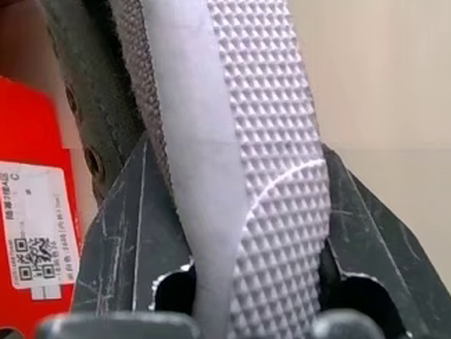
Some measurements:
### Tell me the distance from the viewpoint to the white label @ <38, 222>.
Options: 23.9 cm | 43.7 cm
23.9 cm

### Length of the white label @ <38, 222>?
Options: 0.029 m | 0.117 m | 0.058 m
0.058 m

